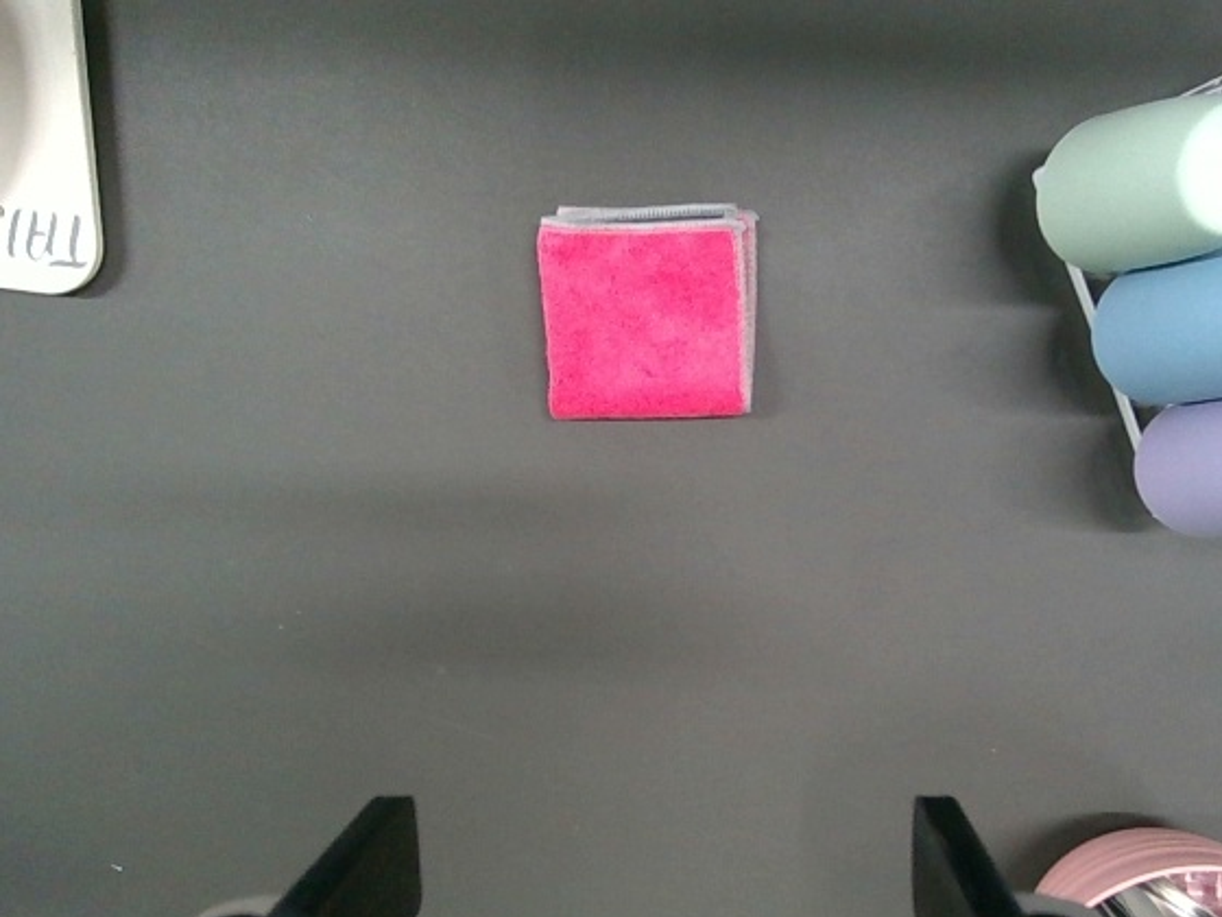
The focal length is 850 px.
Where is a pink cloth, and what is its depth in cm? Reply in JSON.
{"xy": [647, 284], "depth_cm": 48.6}
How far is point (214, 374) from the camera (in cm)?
52.7
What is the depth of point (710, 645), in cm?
56.3
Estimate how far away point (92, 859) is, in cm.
62.5
